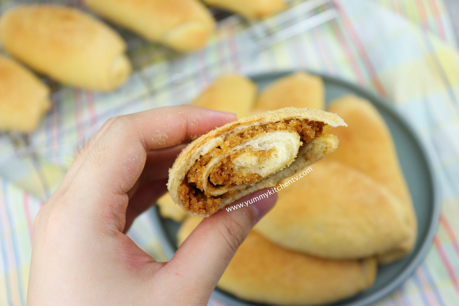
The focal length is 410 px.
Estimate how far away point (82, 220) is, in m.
0.15
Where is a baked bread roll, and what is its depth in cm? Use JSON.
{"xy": [248, 157], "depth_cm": 16.4}
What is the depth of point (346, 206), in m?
0.24
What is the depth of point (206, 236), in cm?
16.6
